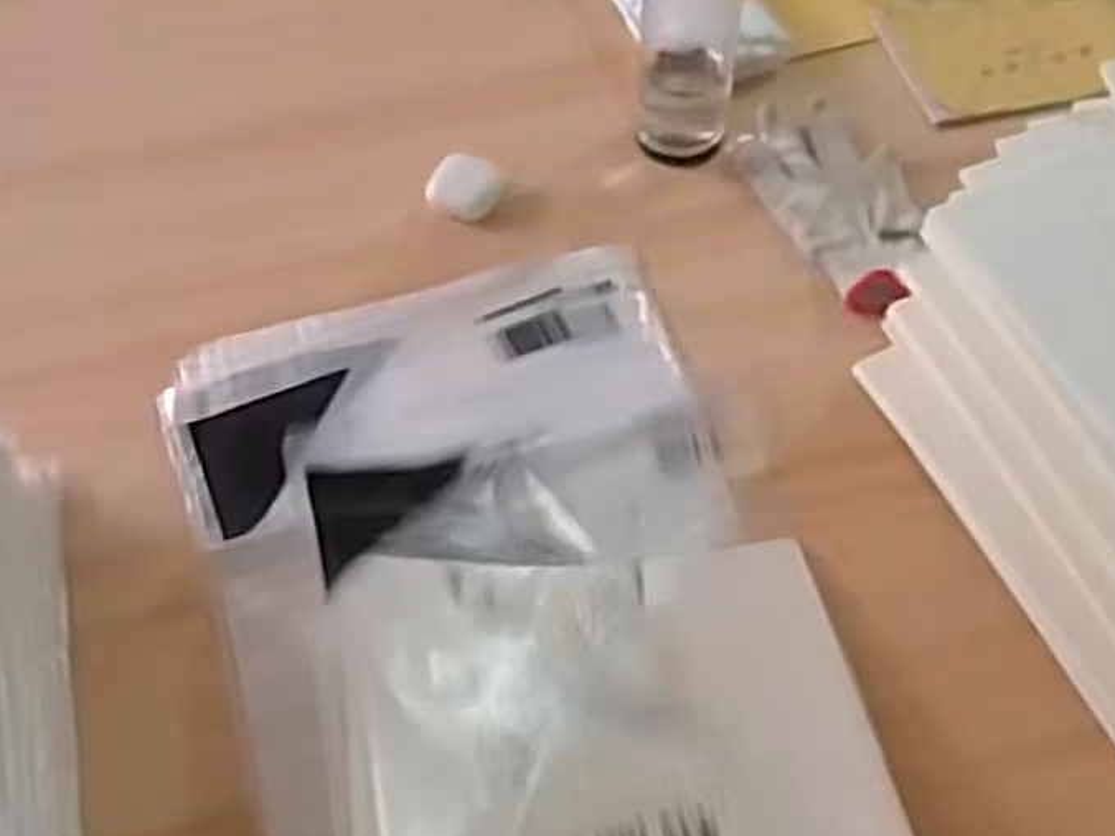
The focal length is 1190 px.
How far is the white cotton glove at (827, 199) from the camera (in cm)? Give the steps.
Edge pixels: (757, 113), (906, 290)
Actual size ≈ 15.9 cm
Size in the image = sqrt((906 - 757)^2 + (290 - 113)^2) = 231 px
Distance = focal length * actual size / size in the image = 1190 * 15.9 / 231 = 81.9 cm
